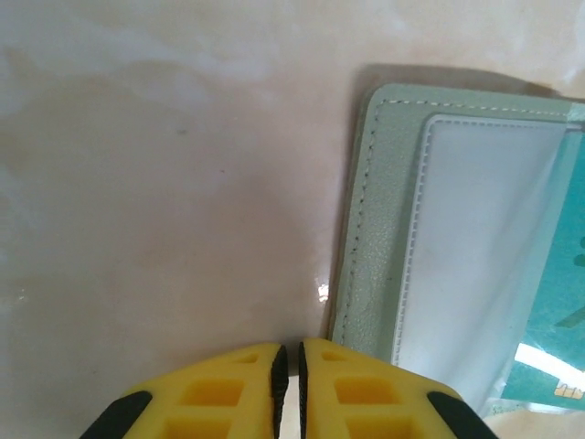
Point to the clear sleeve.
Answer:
(476, 229)

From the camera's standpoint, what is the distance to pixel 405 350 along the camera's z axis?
103 mm

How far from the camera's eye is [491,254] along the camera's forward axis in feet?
0.329

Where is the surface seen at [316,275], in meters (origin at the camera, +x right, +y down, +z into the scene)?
(0.007, 0.013, 0.086)

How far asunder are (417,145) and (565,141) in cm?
4.6

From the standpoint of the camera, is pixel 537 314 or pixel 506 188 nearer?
pixel 506 188

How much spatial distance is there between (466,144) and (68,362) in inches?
3.99

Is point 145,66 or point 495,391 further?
point 495,391

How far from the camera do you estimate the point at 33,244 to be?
0.065 metres

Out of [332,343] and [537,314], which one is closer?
[332,343]

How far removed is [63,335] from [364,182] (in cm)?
7.1

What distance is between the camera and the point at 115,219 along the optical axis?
0.068 m

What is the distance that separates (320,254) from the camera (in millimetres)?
84

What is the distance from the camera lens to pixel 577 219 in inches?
4.11

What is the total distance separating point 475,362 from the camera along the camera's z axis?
115 mm

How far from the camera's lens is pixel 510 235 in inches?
3.94

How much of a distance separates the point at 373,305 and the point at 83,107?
0.077 meters

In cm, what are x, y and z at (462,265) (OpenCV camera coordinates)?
(4.8, 1.2, 9.8)
